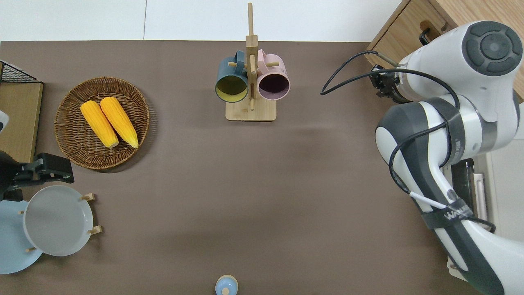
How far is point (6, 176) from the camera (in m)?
0.387
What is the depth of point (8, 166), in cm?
39.2
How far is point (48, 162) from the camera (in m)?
0.428
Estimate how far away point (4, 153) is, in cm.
39.8
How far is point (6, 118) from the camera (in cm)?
35.8
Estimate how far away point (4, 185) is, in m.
0.388
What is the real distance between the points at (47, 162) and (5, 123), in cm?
8.5
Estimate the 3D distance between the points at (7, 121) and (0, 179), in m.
0.080
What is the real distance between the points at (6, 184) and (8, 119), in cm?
9.7
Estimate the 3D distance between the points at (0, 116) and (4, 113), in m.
0.006
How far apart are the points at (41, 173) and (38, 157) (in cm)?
4.4
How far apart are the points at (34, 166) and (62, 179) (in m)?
0.069
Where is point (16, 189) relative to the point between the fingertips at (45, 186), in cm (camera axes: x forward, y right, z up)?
-1.3, -4.2, -0.3
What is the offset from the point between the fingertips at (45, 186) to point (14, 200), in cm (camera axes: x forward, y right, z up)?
-2.3, -3.5, -2.0
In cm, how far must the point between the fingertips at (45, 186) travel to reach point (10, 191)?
4.8
